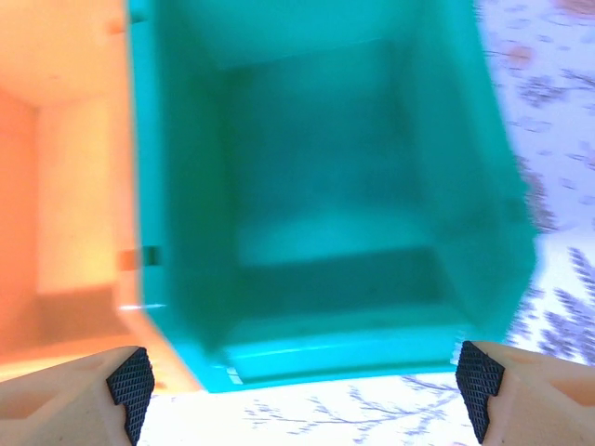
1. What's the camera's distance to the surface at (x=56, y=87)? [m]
Approximately 0.211 meters
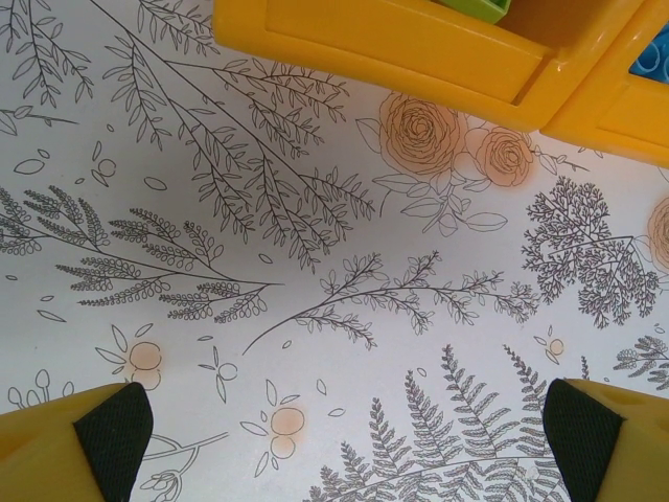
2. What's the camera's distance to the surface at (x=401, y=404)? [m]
Approximately 0.168 meters
